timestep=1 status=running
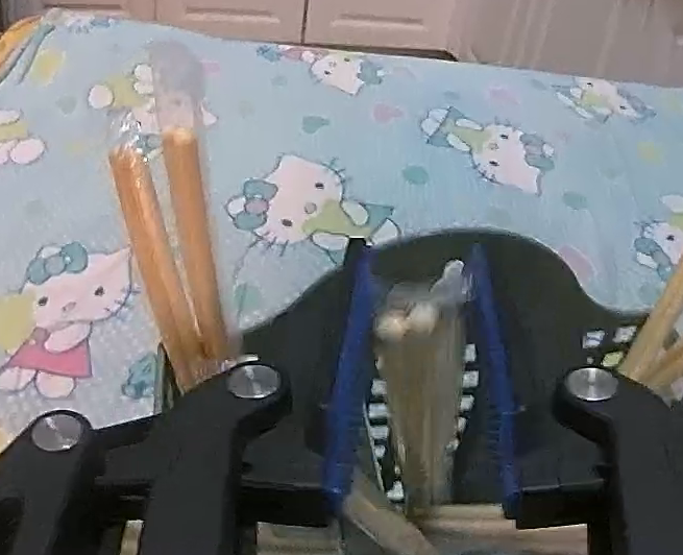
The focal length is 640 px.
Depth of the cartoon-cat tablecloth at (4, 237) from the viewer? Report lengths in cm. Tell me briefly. Around 37.0 cm.
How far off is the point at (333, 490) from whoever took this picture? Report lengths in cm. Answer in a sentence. The point at (333, 490) sits about 7.5 cm away.
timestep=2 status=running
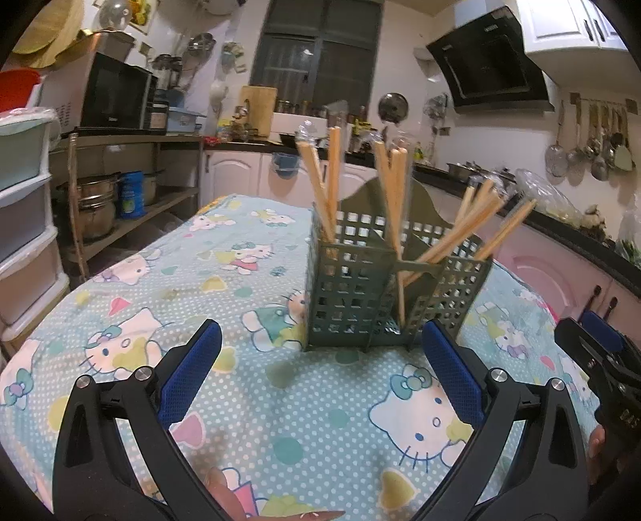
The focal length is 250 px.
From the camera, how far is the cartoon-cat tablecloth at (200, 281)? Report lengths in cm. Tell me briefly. Roughly 28.0 cm.
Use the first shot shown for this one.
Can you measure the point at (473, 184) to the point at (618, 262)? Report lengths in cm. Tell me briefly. Best guess: 12.2 cm.
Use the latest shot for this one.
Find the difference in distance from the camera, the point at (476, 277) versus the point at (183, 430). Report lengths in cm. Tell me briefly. 9.6 cm behind.
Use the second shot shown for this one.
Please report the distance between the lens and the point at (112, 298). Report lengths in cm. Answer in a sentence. It's roughly 20.5 cm from the lens.
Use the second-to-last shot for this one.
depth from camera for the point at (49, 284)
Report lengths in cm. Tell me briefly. Looks like 35.0 cm.
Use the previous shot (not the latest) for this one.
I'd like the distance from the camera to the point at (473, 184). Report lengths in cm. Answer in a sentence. The depth is 46.7 cm.
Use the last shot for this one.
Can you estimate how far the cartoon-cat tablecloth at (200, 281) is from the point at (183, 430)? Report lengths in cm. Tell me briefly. Looks like 19.4 cm.
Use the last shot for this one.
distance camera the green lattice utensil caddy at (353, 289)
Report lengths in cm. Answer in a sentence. The green lattice utensil caddy at (353, 289) sits about 19.6 cm away.
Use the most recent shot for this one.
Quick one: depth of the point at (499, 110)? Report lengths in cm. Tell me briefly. Roughly 103.3 cm.
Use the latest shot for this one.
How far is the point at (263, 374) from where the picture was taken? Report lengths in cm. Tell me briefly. Close to 17.9 cm.
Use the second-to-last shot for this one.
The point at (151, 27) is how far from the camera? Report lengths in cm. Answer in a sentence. It's 58.3 cm away.
